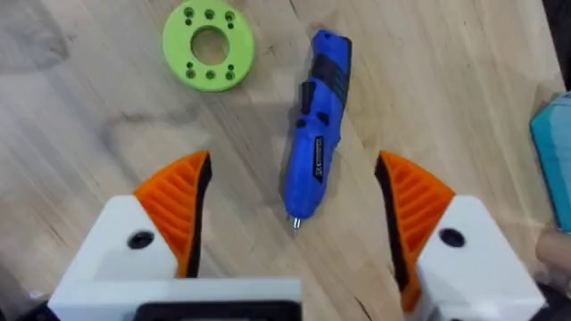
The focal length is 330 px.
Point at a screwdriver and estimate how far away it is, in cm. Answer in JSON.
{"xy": [317, 125], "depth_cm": 34.0}
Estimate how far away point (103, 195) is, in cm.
33.6
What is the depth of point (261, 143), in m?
0.370
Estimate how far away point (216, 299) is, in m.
0.107
